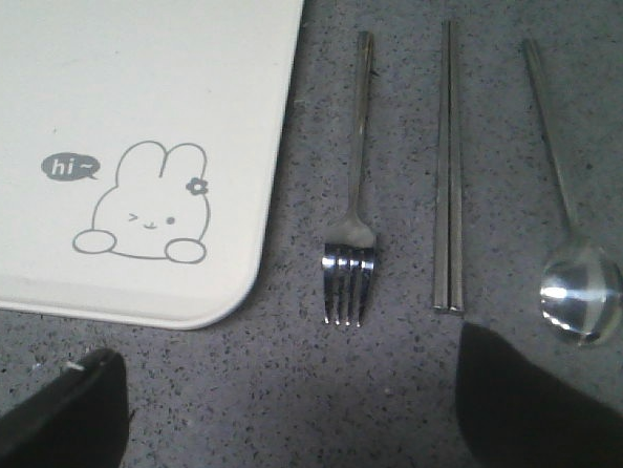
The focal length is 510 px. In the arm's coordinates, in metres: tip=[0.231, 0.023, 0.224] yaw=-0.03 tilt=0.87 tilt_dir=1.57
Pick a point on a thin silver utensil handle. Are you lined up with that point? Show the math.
Thin silver utensil handle: at (364, 47)
Spot straight below the gripper: (308, 449)
Gap right in the image ≈ 0.040 m
Gap up in the image ≈ 0.224 m
Image right, in the arm's axes = (cos(yaw), sin(yaw)) = (cos(-0.03), sin(-0.03)) = (1.000, -0.030)
Image up, in the arm's axes = (-sin(yaw), cos(yaw)) = (0.030, 1.000)
Move = gap right × image right + gap up × image up = 0.040 × (1.000, -0.030) + 0.224 × (0.030, 1.000) = (0.047, 0.223) m
New position = tip + move = (0.231, 0.023) + (0.047, 0.223) = (0.278, 0.246) m
Distance to move = √(0.047² + 0.223²) = 0.228 m
Lined up (within 0.02 m)? 0.228 ≥ 0.02, so no
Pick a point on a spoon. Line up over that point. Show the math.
Spoon: at (580, 283)
Spot straight below the gripper: (308, 449)
Gap right in the image ≈ 0.128 m
Gap up in the image ≈ 0.070 m
Image right, in the arm's axes = (cos(yaw), sin(yaw)) = (cos(-0.03), sin(-0.03)) = (1.000, -0.030)
Image up, in the arm's axes = (-sin(yaw), cos(yaw)) = (0.030, 1.000)
Move = gap right × image right + gap up × image up = 0.128 × (1.000, -0.030) + 0.070 × (0.030, 1.000) = (0.130, 0.066) m
New position = tip + move = (0.231, 0.023) + (0.130, 0.066) = (0.361, 0.089) m
Distance to move = √(0.130² + 0.066²) = 0.146 m
Lined up to begin with (within 0.02 m)? 0.146 ≥ 0.02, so no
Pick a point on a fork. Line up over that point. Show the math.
Fork: at (347, 261)
Spot straight below the gripper: (308, 449)
Gap right in the image ≈ 0.022 m
Gap up in the image ≈ 0.083 m
Image right, in the arm's axes = (cos(yaw), sin(yaw)) = (cos(-0.03), sin(-0.03)) = (1.000, -0.030)
Image up, in the arm's axes = (-sin(yaw), cos(yaw)) = (0.030, 1.000)
Move = gap right × image right + gap up × image up = 0.022 × (1.000, -0.030) + 0.083 × (0.030, 1.000) = (0.024, 0.082) m
New position = tip + move = (0.231, 0.023) + (0.024, 0.082) = (0.255, 0.105) m
Distance to move = √(0.024² + 0.082²) = 0.085 m
Lined up to begin with (within 0.02 m)? 0.085 ≥ 0.02, so no
